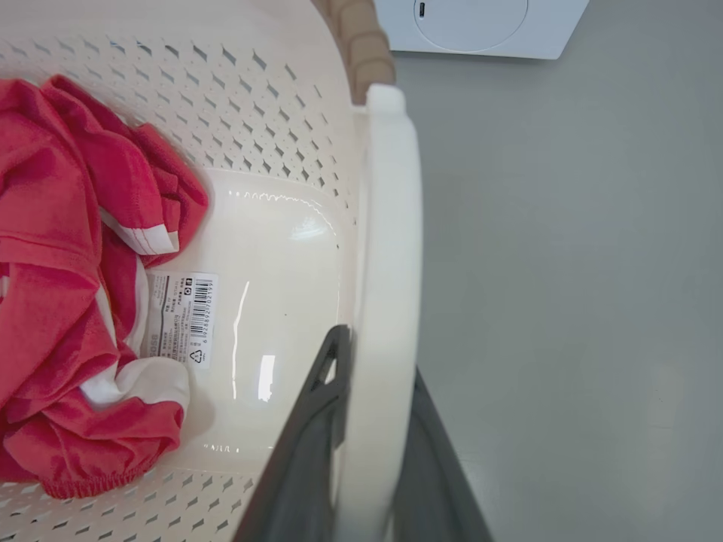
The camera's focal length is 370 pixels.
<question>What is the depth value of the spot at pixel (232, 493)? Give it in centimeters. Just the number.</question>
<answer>18.2</answer>
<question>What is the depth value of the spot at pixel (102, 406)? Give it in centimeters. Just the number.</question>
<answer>17.5</answer>
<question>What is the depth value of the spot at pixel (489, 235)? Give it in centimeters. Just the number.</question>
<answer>23.5</answer>
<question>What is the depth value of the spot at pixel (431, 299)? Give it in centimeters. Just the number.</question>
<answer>23.1</answer>
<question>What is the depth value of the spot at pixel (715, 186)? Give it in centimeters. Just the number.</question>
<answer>22.5</answer>
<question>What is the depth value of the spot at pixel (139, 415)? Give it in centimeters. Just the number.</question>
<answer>17.8</answer>
